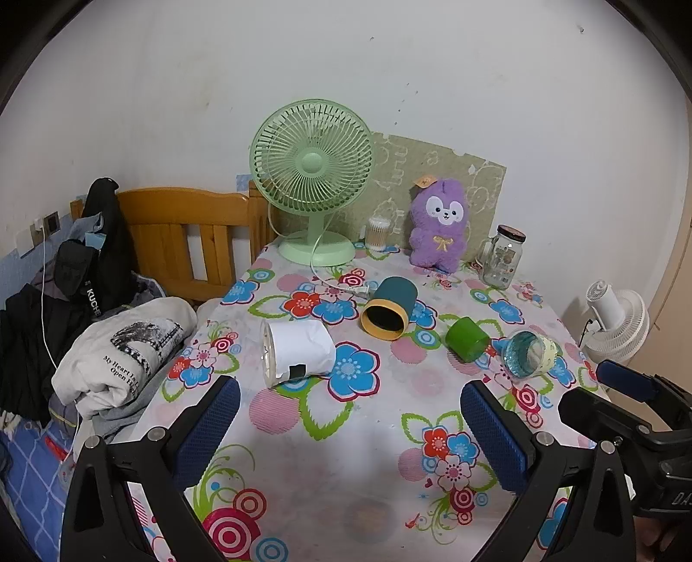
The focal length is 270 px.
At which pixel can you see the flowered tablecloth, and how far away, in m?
(368, 432), 0.252 m

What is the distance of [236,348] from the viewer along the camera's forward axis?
0.33m

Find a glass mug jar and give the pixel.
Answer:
[504,262]

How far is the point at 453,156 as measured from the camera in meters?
0.54

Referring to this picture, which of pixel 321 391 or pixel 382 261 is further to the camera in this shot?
pixel 382 261

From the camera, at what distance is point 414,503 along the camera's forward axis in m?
0.19

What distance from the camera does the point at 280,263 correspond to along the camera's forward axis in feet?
1.75

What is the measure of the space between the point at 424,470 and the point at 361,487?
0.217 feet

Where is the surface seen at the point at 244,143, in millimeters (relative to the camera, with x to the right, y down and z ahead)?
(-263, -397, 549)

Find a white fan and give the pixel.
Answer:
(616,324)

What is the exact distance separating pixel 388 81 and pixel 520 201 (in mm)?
457

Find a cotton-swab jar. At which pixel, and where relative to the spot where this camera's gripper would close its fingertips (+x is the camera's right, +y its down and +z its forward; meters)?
(377, 234), offset (0.071, -0.195, 0.491)

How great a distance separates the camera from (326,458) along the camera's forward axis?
0.731 ft

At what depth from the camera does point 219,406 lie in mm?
91

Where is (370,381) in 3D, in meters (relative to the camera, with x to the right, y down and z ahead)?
(0.027, 0.097, 0.311)

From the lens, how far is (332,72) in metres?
0.44

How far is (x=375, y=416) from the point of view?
27.0cm

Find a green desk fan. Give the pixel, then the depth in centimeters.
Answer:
[314, 173], 39.6 centimeters

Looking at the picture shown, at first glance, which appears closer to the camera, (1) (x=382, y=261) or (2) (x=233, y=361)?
(2) (x=233, y=361)

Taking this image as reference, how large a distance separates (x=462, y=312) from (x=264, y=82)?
2.259 ft

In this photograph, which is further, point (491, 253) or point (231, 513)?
point (491, 253)

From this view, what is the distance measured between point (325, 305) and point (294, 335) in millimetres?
163

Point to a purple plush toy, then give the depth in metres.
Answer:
[439, 225], 0.546 metres
